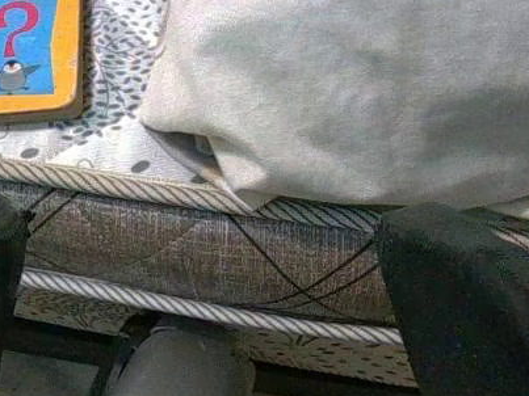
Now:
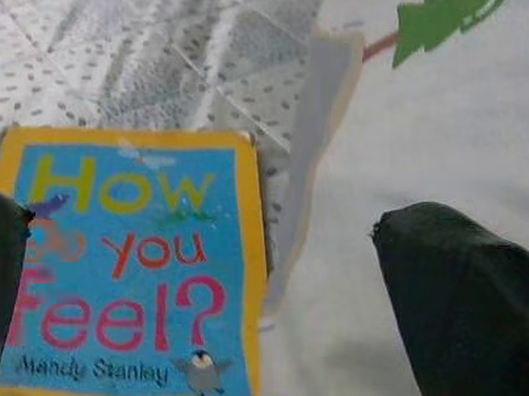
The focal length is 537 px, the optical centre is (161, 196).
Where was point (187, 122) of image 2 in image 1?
out of view
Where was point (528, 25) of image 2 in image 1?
out of view
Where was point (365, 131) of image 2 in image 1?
out of view
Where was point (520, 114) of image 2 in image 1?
out of view
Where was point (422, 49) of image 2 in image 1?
out of view
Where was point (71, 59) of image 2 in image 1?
out of view
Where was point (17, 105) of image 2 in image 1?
out of view
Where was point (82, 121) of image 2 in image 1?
out of view
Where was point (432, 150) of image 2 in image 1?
out of view
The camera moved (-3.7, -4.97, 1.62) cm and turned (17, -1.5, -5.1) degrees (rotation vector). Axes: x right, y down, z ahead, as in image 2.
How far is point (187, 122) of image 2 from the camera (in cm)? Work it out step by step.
In image 1: out of view, so can't triangulate
Depth ≈ 37.7 cm
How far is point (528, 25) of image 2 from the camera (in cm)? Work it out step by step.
In image 1: out of view, so can't triangulate
Depth ≈ 17.9 cm
